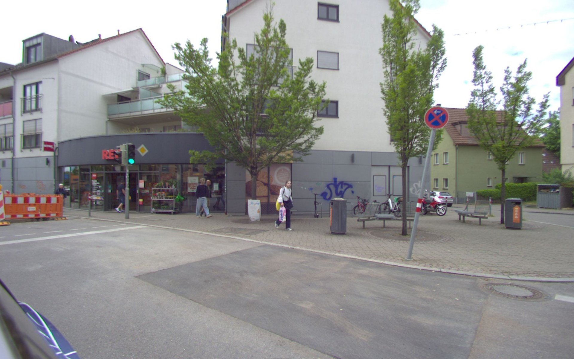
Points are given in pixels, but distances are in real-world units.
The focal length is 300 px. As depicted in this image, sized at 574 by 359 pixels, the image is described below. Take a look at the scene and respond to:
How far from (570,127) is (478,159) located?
911 cm

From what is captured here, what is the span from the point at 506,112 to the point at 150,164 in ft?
56.3

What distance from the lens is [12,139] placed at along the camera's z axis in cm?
2397

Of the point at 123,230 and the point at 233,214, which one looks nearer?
the point at 123,230

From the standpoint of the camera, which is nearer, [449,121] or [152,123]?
[449,121]

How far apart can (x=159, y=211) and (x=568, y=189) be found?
28.4 meters

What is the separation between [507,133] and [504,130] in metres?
0.26

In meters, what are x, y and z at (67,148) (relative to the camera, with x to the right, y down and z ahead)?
(-14.46, -1.97, 20.04)

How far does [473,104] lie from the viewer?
11883mm

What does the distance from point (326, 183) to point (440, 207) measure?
613 cm

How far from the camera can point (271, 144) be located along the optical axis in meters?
11.1

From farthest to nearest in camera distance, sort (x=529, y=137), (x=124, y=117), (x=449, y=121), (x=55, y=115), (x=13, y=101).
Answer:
(x=13, y=101) > (x=124, y=117) > (x=55, y=115) > (x=529, y=137) > (x=449, y=121)

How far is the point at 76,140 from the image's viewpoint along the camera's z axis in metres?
19.3

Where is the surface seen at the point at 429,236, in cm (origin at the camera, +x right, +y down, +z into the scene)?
(425, 162, 863)

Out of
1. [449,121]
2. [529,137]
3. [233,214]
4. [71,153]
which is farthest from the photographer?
[71,153]

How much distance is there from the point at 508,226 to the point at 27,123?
31.3 m

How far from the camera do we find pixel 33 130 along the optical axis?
2313 centimetres

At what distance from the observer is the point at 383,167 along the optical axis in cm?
1830

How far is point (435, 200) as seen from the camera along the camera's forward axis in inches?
633

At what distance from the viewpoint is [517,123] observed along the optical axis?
37.3 ft

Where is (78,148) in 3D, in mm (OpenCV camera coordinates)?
(-13222, -1880, 19287)

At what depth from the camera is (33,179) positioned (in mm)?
22850
